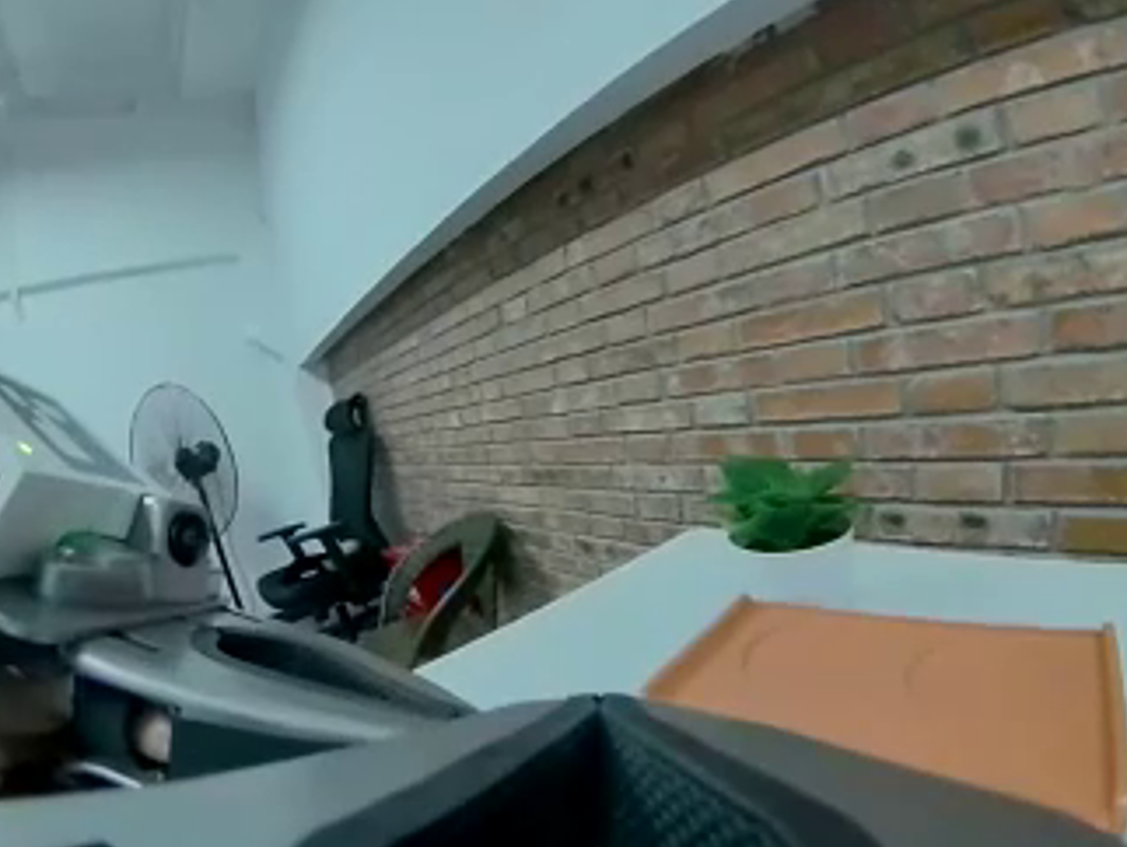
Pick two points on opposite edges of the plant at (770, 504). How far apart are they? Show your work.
Real span ~ 11.8 cm
Opposite edges: (715, 504), (855, 504)
Apparent span = 855 - 715 = 140 px
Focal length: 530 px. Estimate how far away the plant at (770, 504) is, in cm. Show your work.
Depth = focal length * real span / apparent span = 530 * 11.8 / 140 = 44.7 cm
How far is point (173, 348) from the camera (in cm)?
255.5
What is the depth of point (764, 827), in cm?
5.9
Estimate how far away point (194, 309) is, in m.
2.616
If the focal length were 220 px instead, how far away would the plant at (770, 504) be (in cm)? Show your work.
Depth = focal length * real span / apparent span = 220 * 11.8 / 140 = 18.5 cm
